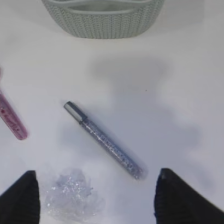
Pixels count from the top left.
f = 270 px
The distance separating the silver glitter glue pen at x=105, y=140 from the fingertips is 200 mm.
